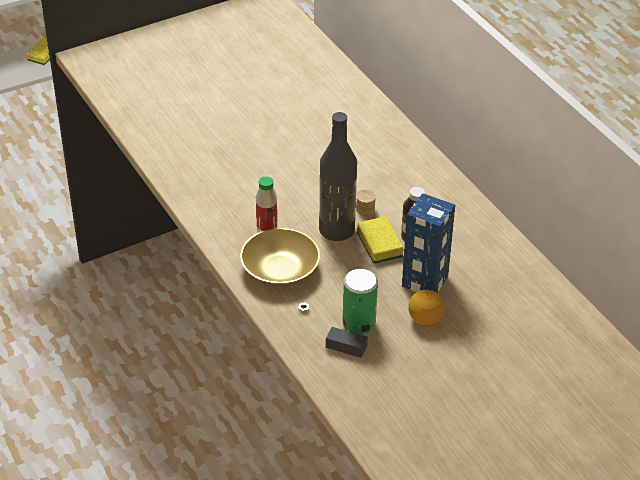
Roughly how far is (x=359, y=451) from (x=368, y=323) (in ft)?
0.962

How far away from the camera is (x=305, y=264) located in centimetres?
291.6

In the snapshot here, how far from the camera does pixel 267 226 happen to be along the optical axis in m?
2.969

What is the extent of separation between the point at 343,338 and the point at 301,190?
0.472 meters

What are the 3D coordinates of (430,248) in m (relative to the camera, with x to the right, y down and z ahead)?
(0.216, 0.017, 2.775)

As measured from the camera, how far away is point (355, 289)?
8.875 feet

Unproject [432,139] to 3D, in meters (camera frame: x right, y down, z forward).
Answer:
(0.276, -0.246, 3.483)

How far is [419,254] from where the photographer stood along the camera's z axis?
9.187 feet

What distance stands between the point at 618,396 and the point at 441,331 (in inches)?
14.28

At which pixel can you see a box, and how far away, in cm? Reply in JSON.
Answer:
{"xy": [428, 244], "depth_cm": 277.1}

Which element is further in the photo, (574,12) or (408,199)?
(574,12)

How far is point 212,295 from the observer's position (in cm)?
385.5

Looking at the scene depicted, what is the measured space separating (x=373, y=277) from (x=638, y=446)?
58.3 cm

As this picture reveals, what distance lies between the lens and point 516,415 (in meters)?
2.641

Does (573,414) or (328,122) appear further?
(328,122)

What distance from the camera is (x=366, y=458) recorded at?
2564mm

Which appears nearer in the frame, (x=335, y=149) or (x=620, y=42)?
(x=335, y=149)

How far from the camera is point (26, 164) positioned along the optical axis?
4.247m
